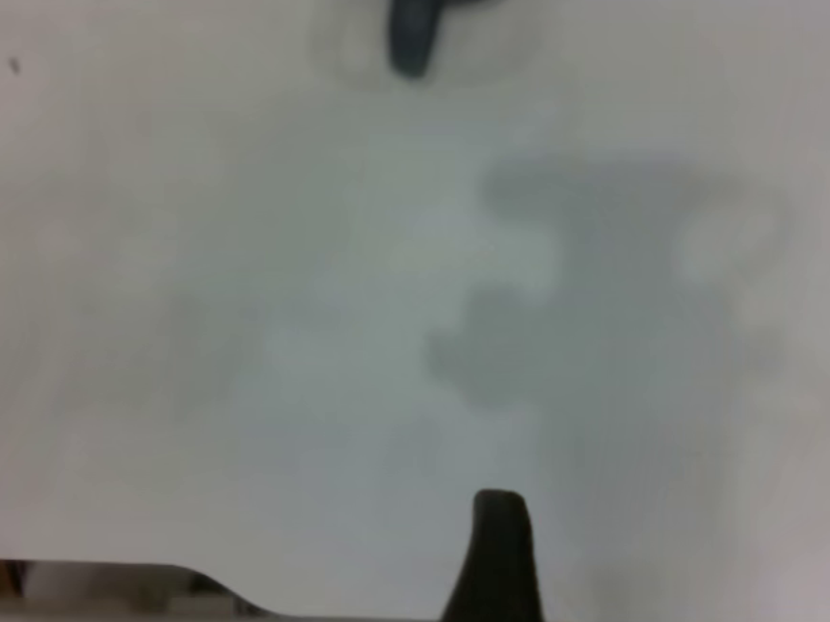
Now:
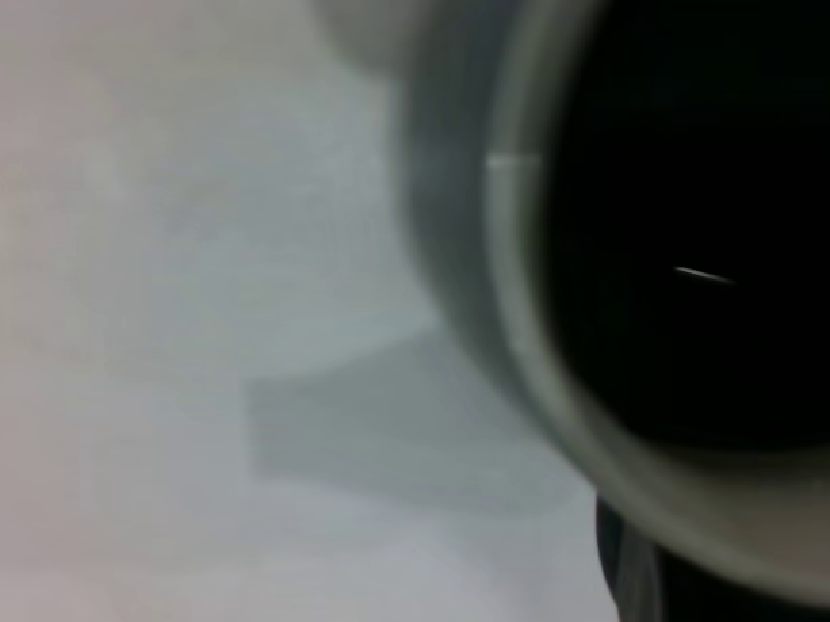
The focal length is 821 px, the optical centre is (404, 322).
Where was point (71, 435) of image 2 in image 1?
[208, 81]
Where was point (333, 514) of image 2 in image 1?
[322, 120]
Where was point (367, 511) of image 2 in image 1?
[338, 119]
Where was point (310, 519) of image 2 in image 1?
[312, 123]
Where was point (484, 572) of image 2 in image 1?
[392, 151]
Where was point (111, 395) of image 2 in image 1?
[226, 61]
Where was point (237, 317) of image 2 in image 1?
[280, 24]
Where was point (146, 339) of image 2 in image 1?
[242, 35]
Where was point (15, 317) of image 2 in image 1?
[188, 26]
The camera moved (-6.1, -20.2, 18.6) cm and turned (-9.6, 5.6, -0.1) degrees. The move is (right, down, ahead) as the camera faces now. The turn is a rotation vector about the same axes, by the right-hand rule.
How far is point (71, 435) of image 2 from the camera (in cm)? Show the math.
Same point in image 1: (208, 81)
Lens distortion: small
Without the rotation = (208, 81) rotated by (9.6, -5.6, 0.1) degrees = (104, -88)
Parallax in y = -88 - 435 = -523 px
Pixels from centre = -88 - 322 = -410 px
Depth = (focal length * move down - pixels from centre * move ahead) / parallax = (821 * (-20.2) - (-410) * 18.6) / (-523) = (-16584.2 - (-7626)) / (-523) = -8958.2 / (-523) = 17.1 cm
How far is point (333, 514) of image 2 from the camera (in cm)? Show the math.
Same point in image 1: (322, 120)
Lens distortion: small
Without the rotation = (322, 120) rotated by (9.6, -5.6, 0.1) degrees = (233, -38)
Parallax in y = -38 - 514 = -552 px
Pixels from centre = -38 - 322 = -360 px
Depth = (focal length * move down - pixels from centre * move ahead) / parallax = (821 * (-20.2) - (-360) * 18.6) / (-552) = (-16584.2 - (-6696)) / (-552) = -9888.2 / (-552) = 17.9 cm
